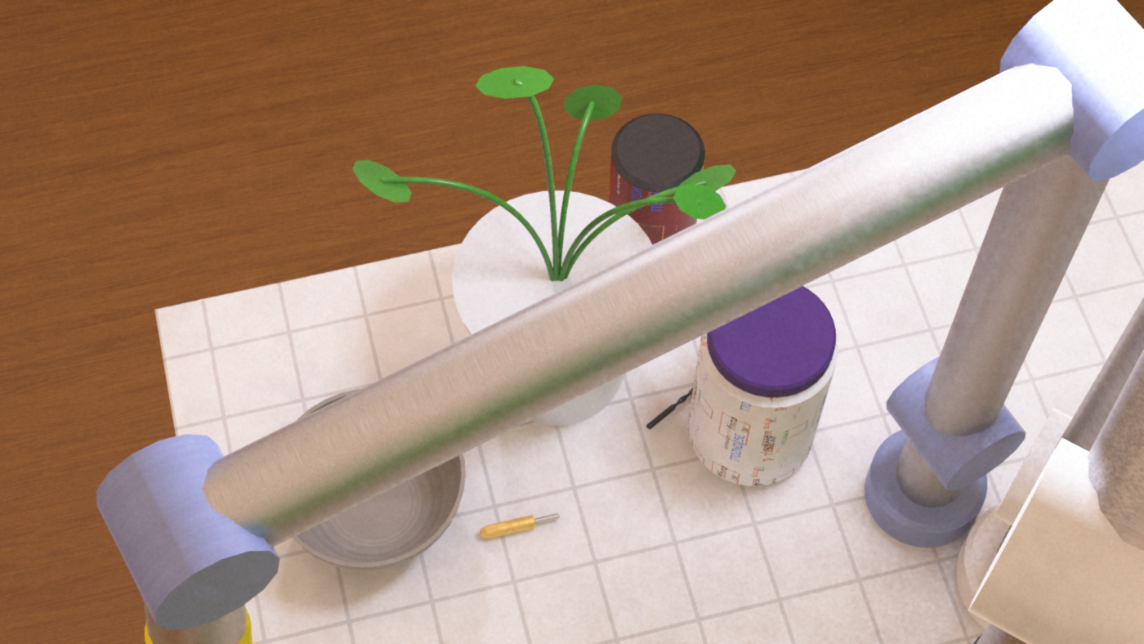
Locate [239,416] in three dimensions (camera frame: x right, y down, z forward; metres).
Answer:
(-0.238, 0.068, 1.275)

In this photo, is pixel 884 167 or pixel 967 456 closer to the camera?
pixel 884 167

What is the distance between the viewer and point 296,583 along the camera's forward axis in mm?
1215

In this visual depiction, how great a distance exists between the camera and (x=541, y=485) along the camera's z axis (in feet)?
4.105

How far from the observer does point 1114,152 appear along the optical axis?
80.2cm

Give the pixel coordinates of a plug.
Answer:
(514, 525)

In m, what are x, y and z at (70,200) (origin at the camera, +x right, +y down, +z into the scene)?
(-0.673, -0.163, 2.388)

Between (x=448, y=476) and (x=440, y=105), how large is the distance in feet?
4.292

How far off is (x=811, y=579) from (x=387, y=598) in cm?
29.0

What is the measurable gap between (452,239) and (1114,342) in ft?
3.934

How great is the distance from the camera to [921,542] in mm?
1218

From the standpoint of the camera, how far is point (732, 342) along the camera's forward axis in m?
1.136

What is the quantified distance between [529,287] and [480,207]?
3.982 ft

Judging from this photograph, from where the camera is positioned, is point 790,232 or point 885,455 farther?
point 885,455

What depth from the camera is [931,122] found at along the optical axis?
80.2 centimetres

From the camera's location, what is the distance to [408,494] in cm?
124.3

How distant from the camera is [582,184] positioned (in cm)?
240.6
